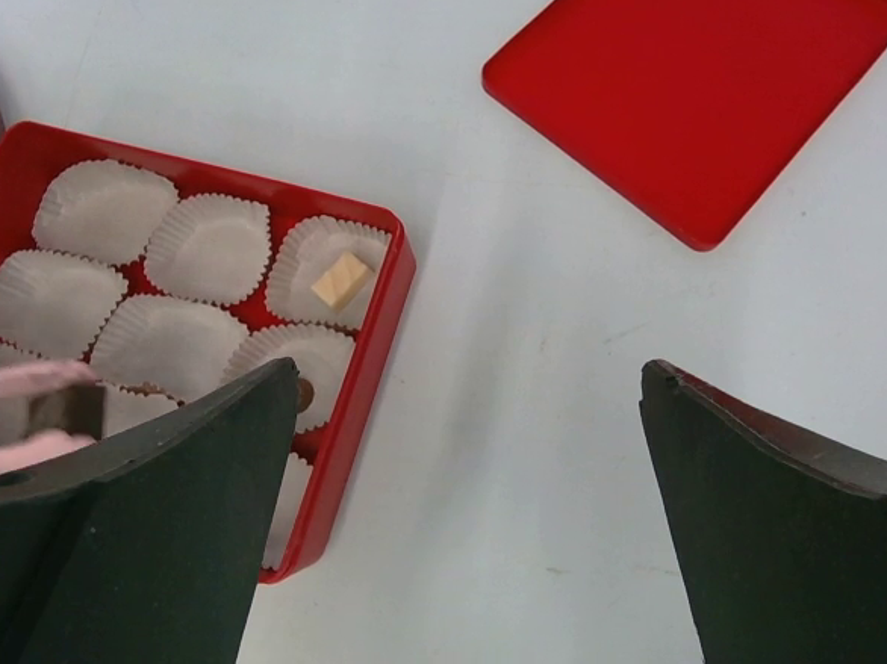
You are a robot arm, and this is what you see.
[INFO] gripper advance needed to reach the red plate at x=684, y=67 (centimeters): 30.6
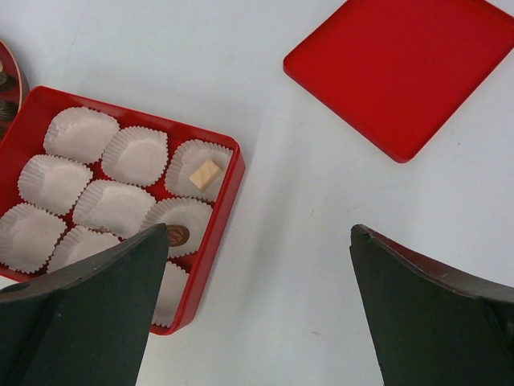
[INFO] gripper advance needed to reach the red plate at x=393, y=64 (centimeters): 29.3
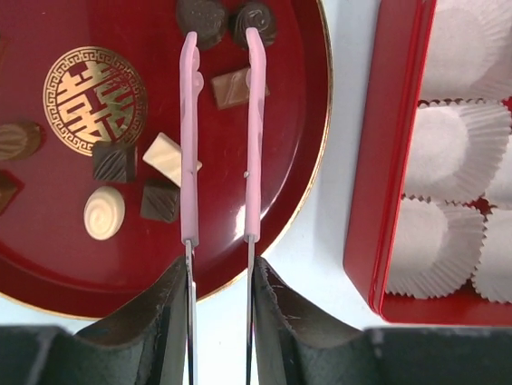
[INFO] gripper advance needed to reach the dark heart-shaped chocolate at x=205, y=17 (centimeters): 14.2
